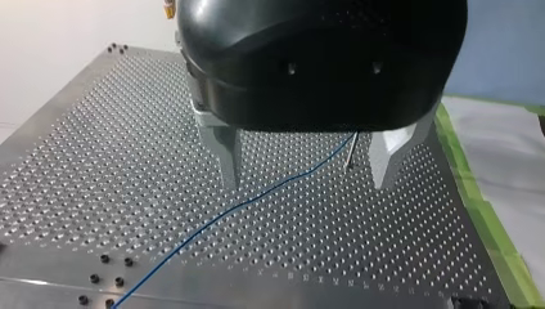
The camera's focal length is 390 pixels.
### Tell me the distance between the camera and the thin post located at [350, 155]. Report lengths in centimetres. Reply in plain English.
Its depth is about 70.3 centimeters.

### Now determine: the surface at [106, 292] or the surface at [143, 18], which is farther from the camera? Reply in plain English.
The surface at [143, 18] is further away.

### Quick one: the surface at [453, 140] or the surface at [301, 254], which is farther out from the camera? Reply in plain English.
The surface at [453, 140] is more distant.

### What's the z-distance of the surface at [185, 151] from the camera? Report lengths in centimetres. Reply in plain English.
The depth is 69.3 centimeters.

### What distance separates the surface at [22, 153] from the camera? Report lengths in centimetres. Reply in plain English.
That's 63.4 centimeters.

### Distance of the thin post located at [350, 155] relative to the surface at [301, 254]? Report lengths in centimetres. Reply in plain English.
The distance is about 23.7 centimeters.

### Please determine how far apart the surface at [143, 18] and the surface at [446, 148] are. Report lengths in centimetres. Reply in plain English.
approx 114.2 centimeters

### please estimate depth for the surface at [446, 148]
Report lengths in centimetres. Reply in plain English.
I'd estimate 80.7 centimeters.

